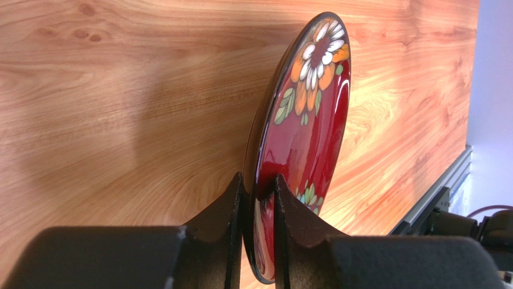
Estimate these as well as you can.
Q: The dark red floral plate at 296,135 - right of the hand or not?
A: Yes
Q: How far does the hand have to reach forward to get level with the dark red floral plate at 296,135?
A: Approx. 25 millimetres
